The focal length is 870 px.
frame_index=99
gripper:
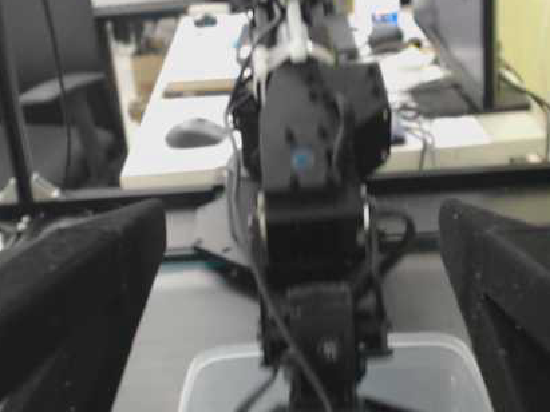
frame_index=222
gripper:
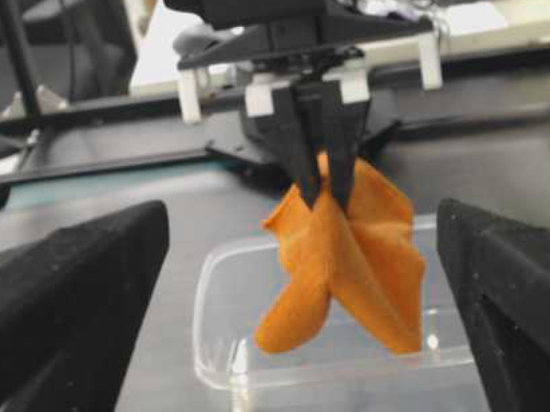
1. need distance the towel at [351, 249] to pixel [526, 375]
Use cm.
28.8
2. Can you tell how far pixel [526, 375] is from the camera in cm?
12.5
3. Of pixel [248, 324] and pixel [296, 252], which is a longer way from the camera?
pixel [248, 324]
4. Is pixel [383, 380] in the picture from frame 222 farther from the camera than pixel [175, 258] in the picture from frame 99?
no
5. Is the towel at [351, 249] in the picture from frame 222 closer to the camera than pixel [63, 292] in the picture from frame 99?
no
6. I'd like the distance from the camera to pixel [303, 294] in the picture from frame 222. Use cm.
40.2
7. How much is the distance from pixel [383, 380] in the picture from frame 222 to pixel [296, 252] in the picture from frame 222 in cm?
8.9
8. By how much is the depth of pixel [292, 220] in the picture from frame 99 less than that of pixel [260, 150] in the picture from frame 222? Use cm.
37.8
